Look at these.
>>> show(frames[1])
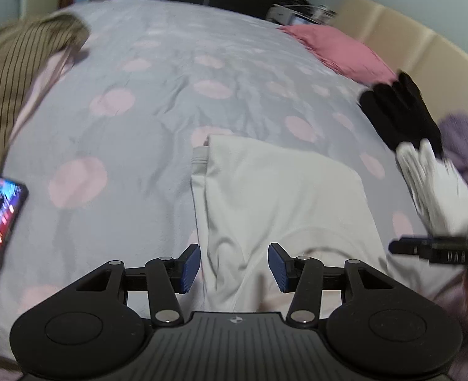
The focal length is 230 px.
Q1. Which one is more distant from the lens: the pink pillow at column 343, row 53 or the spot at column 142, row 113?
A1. pink pillow at column 343, row 53

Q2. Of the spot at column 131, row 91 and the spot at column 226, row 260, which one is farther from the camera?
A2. spot at column 131, row 91

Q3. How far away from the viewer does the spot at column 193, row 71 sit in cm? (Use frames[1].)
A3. 43.3

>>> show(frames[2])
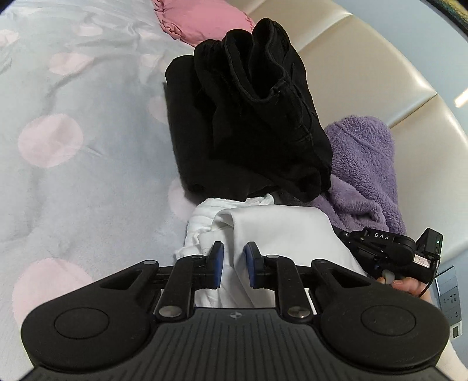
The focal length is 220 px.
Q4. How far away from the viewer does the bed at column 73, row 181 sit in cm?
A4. 15.4

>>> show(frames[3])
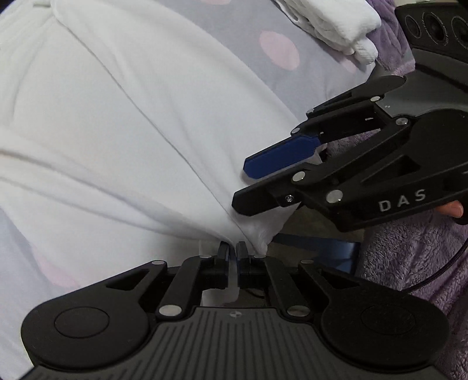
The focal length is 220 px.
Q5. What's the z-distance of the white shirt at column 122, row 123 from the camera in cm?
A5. 16.2

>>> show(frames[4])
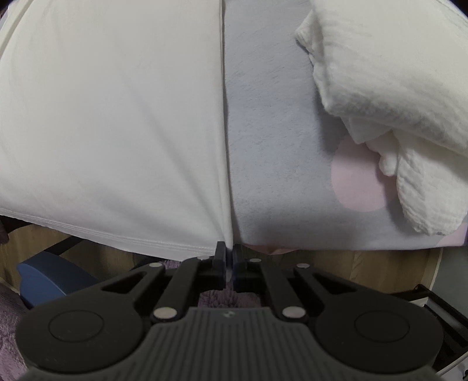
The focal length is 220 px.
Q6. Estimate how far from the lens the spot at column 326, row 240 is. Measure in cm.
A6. 15.3

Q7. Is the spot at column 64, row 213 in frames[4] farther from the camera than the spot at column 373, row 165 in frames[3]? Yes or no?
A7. yes

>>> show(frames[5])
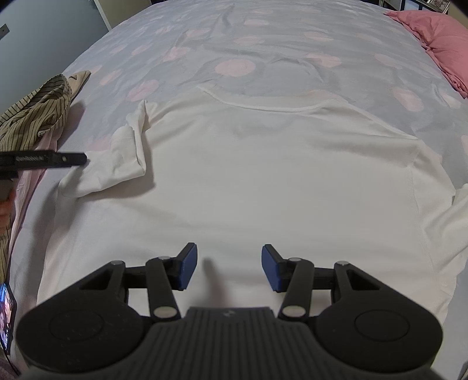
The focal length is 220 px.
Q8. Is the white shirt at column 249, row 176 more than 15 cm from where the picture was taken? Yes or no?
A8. yes

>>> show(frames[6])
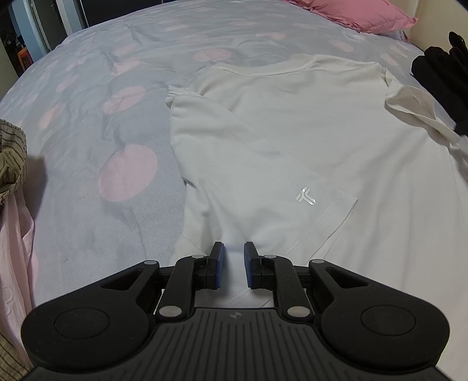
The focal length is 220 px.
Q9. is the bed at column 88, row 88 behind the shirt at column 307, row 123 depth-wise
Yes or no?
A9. yes

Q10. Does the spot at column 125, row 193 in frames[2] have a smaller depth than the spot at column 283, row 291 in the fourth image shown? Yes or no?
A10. no

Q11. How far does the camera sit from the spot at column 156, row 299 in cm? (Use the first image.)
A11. 6.9

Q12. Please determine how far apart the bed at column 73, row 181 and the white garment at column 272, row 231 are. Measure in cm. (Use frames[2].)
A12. 17.8

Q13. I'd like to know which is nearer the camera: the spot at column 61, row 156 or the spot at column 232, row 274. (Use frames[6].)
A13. spot at column 232, row 274

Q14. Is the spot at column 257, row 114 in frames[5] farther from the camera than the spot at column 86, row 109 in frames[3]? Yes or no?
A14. yes

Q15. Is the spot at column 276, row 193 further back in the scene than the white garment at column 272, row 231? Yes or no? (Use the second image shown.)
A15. yes

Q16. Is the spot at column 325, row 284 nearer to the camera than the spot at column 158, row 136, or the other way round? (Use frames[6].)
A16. spot at column 325, row 284

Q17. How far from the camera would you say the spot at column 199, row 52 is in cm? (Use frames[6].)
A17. 36.0

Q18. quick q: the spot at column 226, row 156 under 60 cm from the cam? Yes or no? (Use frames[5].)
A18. yes

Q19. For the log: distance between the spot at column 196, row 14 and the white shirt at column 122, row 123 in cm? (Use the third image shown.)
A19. 19.3

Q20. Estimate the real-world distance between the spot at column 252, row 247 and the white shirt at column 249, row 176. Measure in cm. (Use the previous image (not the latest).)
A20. 8.2

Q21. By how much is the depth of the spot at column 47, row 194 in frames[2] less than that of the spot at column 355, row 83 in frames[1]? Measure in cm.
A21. 73.9

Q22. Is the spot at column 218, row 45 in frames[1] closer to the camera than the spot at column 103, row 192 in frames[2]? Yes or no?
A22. no

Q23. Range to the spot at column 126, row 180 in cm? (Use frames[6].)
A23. 20.5

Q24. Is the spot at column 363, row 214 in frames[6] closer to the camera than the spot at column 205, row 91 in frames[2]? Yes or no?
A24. yes

